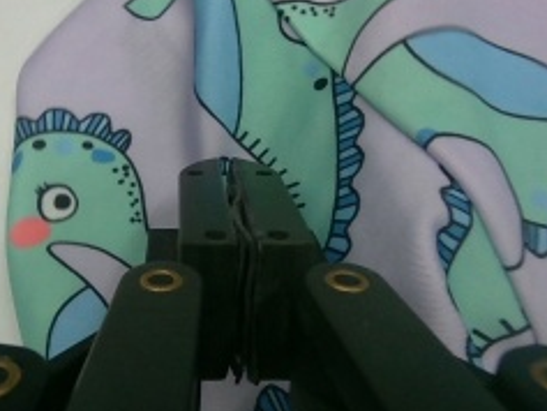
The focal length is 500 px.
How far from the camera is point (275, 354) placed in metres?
0.083

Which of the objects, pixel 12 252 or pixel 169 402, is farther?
pixel 12 252

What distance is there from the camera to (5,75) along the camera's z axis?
125 mm

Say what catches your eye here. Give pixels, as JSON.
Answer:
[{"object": "cloth", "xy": [416, 118]}]

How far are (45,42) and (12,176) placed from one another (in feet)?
0.134

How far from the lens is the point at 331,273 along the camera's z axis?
0.256 feet

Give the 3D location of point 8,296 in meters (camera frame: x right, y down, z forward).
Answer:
(-0.057, 0.020, 0.099)

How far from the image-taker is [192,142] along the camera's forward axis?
110 millimetres

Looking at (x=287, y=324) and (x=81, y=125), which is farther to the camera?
(x=81, y=125)

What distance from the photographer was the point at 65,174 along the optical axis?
10.1 centimetres

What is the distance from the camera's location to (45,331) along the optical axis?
88mm

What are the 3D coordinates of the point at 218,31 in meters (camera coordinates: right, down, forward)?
(-0.013, -0.040, 0.117)

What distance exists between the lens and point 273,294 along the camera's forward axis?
0.267ft

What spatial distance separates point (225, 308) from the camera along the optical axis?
82 mm

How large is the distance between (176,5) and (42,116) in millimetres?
42

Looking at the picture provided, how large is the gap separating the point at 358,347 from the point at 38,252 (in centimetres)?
6.9

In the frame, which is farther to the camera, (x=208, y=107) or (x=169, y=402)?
(x=208, y=107)
